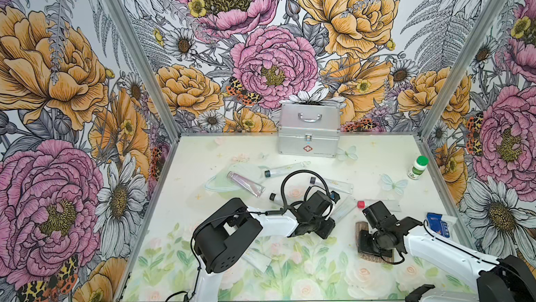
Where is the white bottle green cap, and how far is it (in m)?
(419, 165), 1.011 m
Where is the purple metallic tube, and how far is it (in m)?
(252, 187), 1.040 m
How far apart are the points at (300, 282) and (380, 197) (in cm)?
45.2
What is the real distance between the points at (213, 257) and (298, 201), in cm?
32.7
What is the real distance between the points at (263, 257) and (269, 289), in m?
0.099
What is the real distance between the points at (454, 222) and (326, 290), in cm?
52.2
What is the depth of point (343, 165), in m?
1.128
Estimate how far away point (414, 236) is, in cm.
59.0
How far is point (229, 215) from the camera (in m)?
0.535
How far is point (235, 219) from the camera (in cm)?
56.4
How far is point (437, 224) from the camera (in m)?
0.928
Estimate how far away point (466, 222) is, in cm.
99.6
